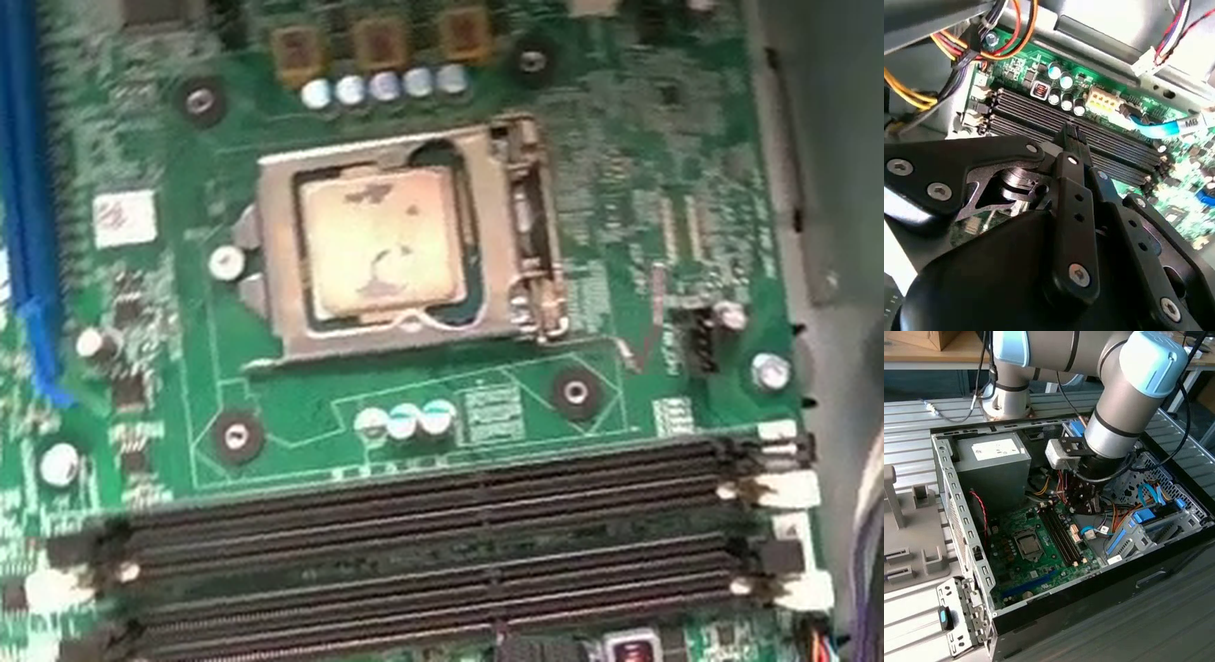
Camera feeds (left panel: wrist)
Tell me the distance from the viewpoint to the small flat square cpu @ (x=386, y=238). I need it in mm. The depth is 204 millimeters.
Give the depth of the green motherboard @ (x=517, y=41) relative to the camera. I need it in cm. Its depth is about 21.2 centimeters.
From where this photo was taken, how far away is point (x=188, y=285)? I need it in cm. 21.2 centimeters.
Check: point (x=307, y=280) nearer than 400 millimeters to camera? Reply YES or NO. YES
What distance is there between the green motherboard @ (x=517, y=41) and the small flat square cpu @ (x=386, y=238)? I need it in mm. Around 55 millimeters, point to point.
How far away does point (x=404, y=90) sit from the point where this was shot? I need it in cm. Around 21.0 centimeters.
